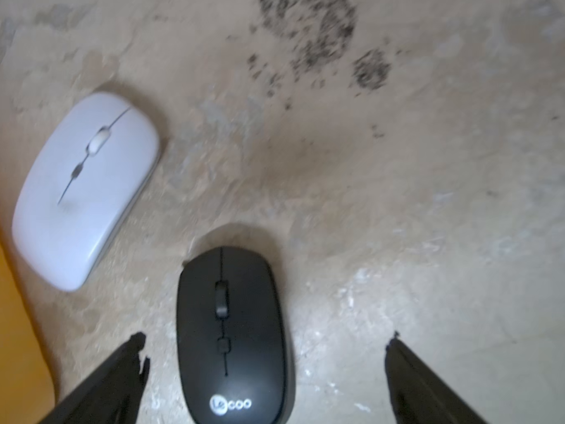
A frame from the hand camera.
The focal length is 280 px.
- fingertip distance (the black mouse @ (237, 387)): 2.2 in
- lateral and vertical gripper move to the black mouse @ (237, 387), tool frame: left 0.4 in, down 2.0 in
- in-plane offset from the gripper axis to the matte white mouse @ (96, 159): left 3.4 in, up 1.5 in
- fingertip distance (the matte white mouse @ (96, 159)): 4.8 in
